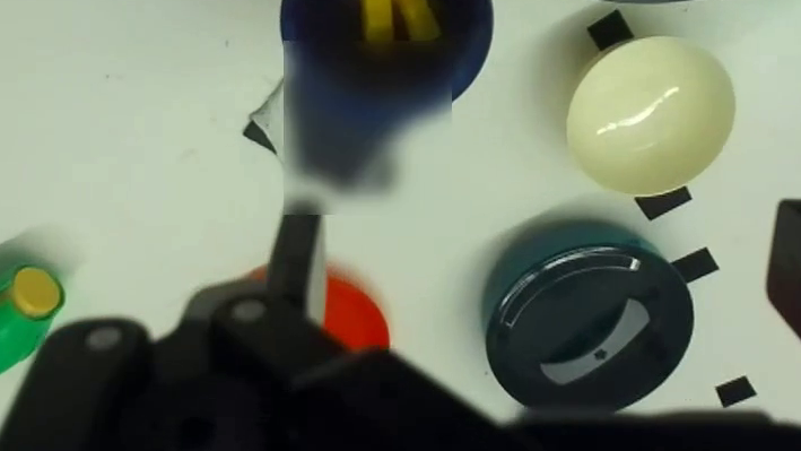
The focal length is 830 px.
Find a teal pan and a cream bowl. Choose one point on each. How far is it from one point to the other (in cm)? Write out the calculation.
Teal pan: pixel (590, 327), depth ≈ 44.5 cm
Cream bowl: pixel (651, 118), depth ≈ 41.4 cm
Difference in the image plane ≈ 11.5 cm
Depth difference = 44.5 - 41.4 = 3.1 cm
Distance = √(difference in the image plane² + depth difference²) = √(11.5² + 3.1²) = 11.9 cm
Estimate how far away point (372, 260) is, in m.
0.453
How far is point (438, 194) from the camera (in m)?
0.441
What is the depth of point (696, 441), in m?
0.093
